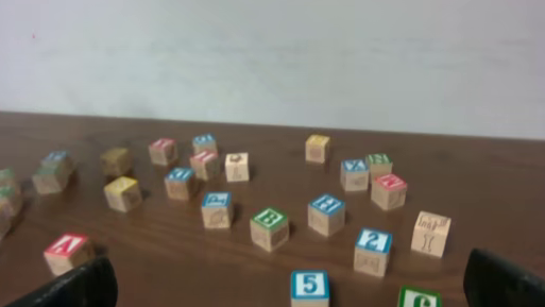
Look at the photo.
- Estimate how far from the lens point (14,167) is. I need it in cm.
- I'd say 56.8 cm.
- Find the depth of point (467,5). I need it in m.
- Roughly 0.489 m from the viewpoint.
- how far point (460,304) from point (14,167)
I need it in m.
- I get 0.654 m.
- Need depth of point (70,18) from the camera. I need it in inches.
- Depth: 26.3 in.
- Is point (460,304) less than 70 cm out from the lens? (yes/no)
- yes
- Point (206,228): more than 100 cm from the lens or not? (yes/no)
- no
